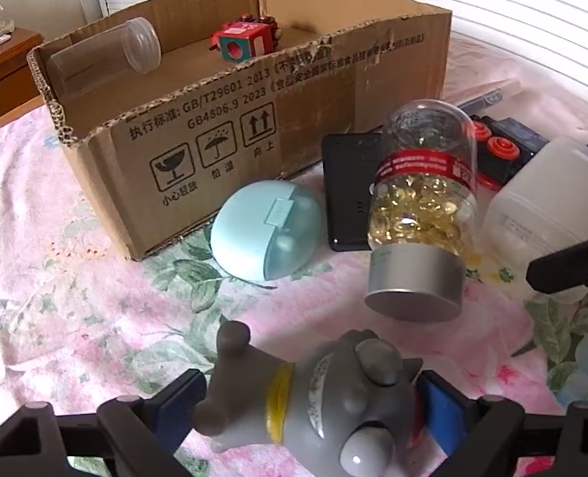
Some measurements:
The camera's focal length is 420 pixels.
(1) how far the point at 247,43 from the teal case at 267,232
I need it in cm. Just the number.
Solution: 20.6
(2) Estimate how far from the lens point 518,334 is. I need it in cm. Just the number.
Solution: 16.5
(3) Which lies at the greater depth: the point at 247,43 or point 310,225?
Solution: point at 247,43
(4) camera to the box at 261,136 distance pls
I need it in cm. Just the number.
Solution: 21.0
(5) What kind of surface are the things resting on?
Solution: They are resting on a pink floral cloth with green leaves.
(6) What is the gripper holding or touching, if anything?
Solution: A grey toy animal figure
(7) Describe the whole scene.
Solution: An open cardboard box with a clear plastic container and a small red and green object inside stands on a floral cloth. In front of it are a rounded light teal case, a flat black object, and a clear bottle with a silver cap and golden pieces inside. A grey toy animal figure with a yellow band lies closest to the camera, between the gripper's jaws.
